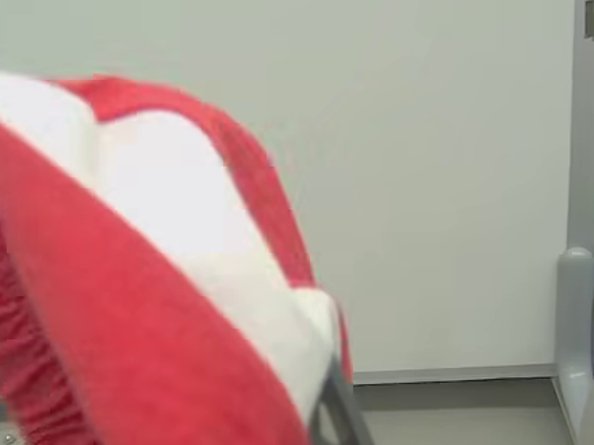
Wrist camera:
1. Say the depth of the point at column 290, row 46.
29.6 inches
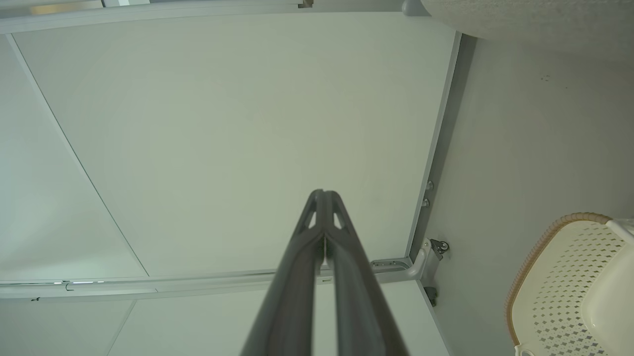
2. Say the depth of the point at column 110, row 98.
26.9 inches
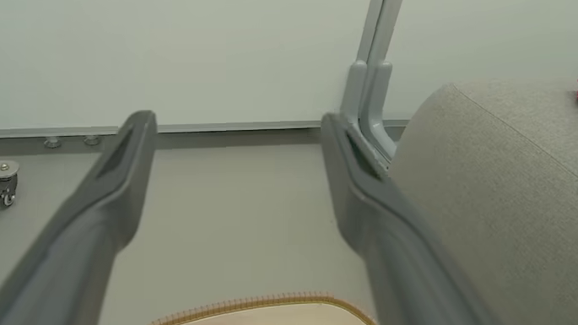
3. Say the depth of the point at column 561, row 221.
19.6 inches
